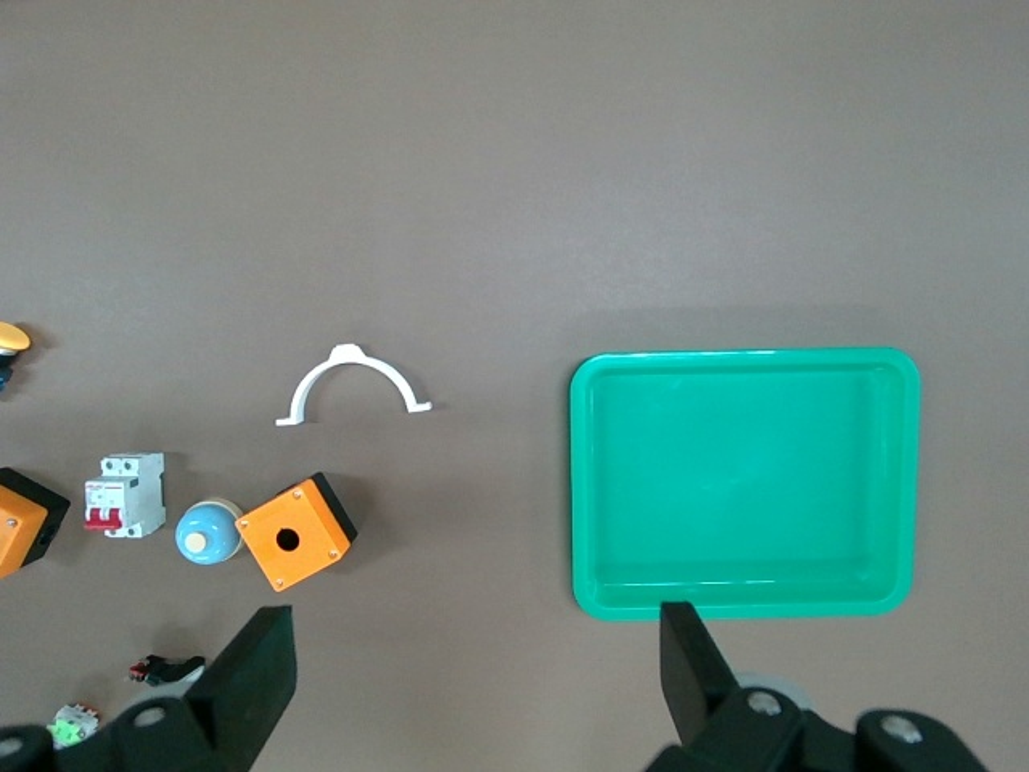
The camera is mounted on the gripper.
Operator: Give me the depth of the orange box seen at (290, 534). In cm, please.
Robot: The orange box seen at (290, 534) sits about 57.6 centimeters away.
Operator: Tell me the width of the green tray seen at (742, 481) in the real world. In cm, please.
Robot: Just about 32.7 centimeters.
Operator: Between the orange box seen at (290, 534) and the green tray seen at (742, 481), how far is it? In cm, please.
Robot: Looks like 44.0 centimeters.
